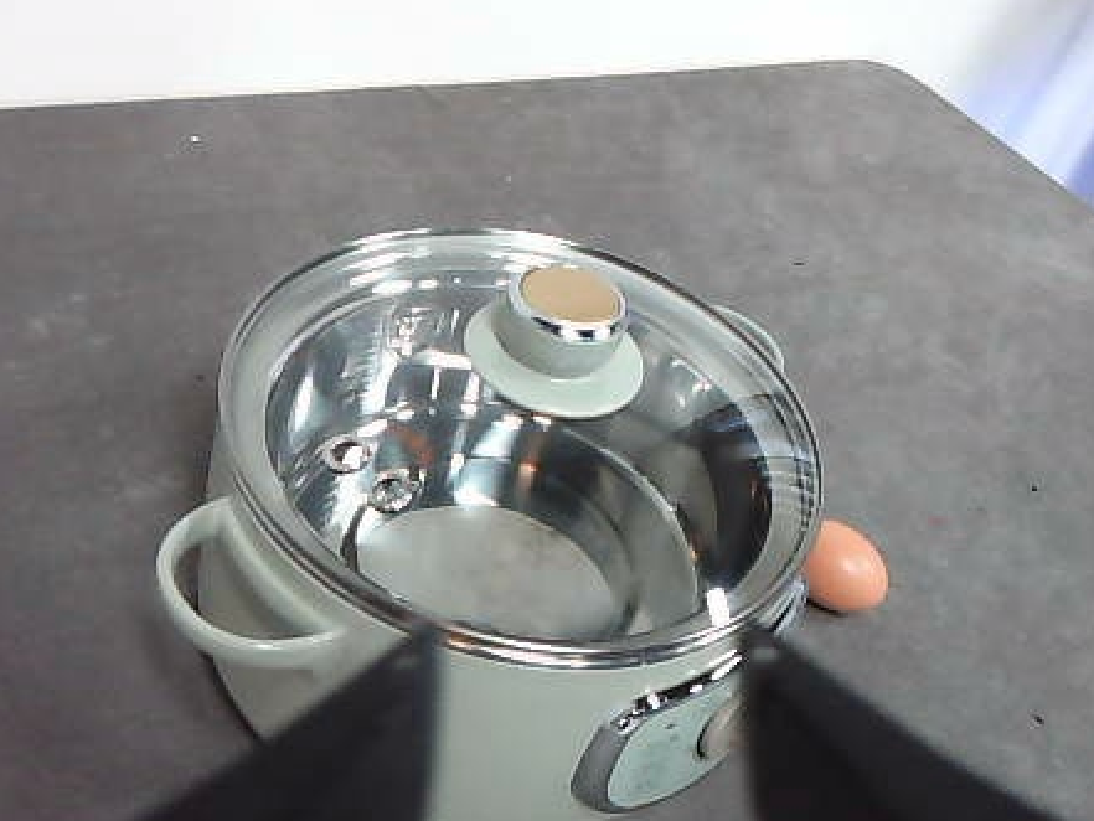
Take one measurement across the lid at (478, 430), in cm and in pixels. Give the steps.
Actual size ≈ 23.3 cm
Opposite edges: (233, 335), (802, 556)
Size in the image = √((802 − 233)² + (556 − 335)²) = 610 px
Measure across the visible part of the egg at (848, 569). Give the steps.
Actual size ≈ 4.0 cm
Opposite edges: (832, 608), (863, 537)
Size in the image = √((863 − 832)² + (608 − 537)²) = 77 px
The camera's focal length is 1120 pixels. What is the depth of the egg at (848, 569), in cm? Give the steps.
Distance from the camera = focal length × actual size / size in the image = 1120 × 4.0 / 77 = 58.2 cm
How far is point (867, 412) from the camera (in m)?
0.729
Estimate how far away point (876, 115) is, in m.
1.069
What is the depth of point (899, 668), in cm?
57.6
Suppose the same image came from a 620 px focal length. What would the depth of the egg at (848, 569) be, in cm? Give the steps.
Distance from the camera = focal length × actual size / size in the image = 620 × 4.0 / 77 = 32.2 cm
